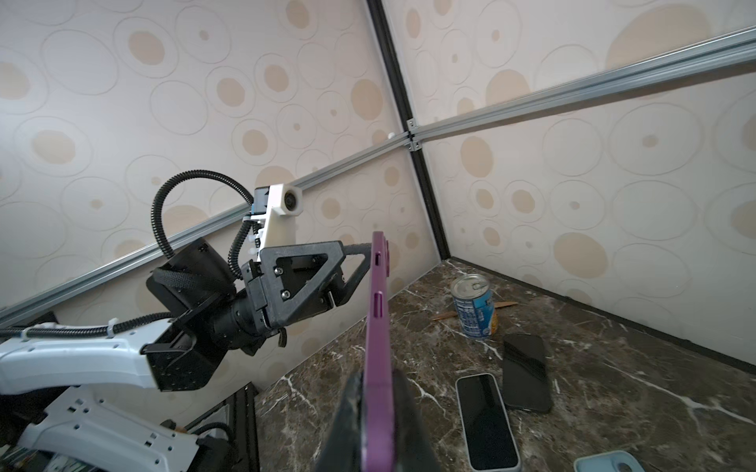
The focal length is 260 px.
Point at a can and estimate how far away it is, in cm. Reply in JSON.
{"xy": [475, 306], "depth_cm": 55.9}
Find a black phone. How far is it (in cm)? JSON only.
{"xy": [526, 374], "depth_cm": 48.7}
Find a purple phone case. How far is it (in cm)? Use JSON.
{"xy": [378, 327], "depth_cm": 9.0}
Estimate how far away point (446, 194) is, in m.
0.853
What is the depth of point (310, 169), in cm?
73.0
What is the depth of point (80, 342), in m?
0.292
